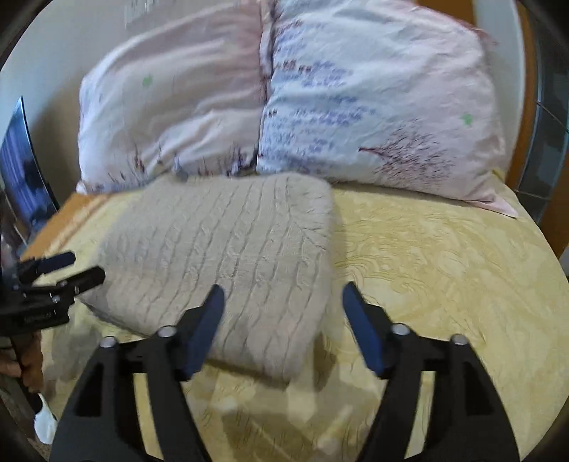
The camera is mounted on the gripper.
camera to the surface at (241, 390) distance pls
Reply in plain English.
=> Measured from the camera, the surface at (241, 390) is 11.8 centimetres away.
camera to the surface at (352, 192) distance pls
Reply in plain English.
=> Measured from the camera, the surface at (352, 192) is 28.7 centimetres away.
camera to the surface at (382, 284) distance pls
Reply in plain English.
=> Measured from the camera, the surface at (382, 284) is 17.5 centimetres away.
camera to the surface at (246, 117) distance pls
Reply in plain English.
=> Measured from the camera, the surface at (246, 117) is 31.3 centimetres away.
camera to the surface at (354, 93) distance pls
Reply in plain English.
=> Measured from the camera, the surface at (354, 93) is 22.9 centimetres away.
